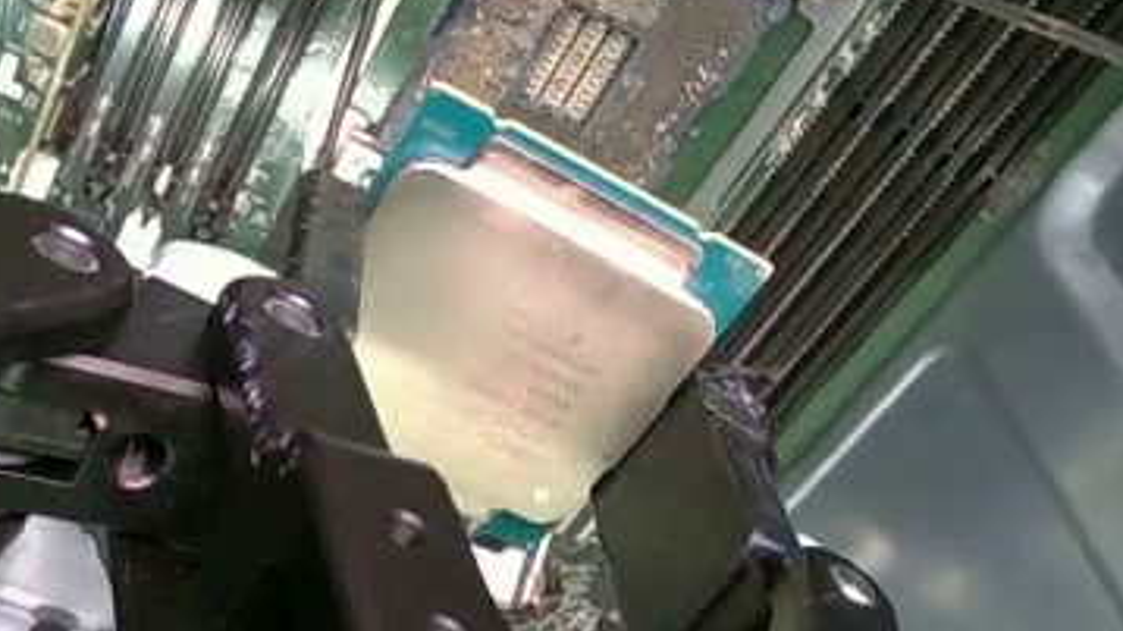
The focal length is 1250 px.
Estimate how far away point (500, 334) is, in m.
0.145
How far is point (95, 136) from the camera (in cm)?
22.6
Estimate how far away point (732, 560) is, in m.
0.129
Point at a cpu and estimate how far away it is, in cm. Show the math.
Position in the image: (528, 356)
Edges: (362, 241), (656, 416)
Size in the image = sqrt((656 - 362)^2 + (416 - 241)^2) = 342 px
Physical size ≈ 4.2 cm
Depth = focal length * physical size / size in the image = 1250 * 4.2 / 342 = 15.4 cm
